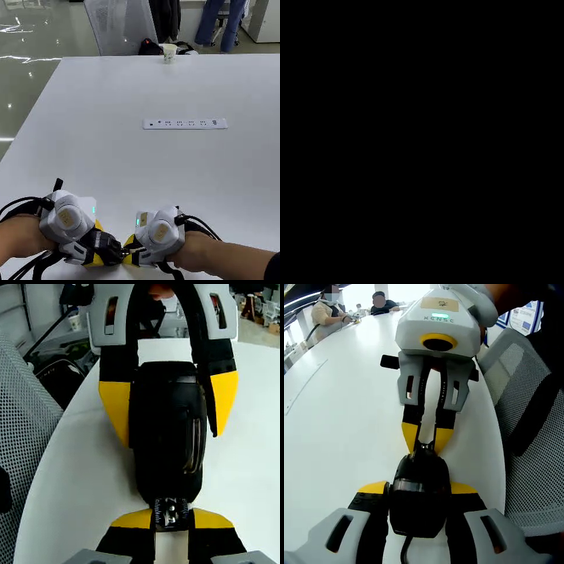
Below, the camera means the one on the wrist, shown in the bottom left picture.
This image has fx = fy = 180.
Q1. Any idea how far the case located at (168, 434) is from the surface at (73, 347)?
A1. approx 1.668 m

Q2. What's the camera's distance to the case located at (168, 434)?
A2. 0.100 m or so.

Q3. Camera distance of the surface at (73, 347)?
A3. 1.473 m.

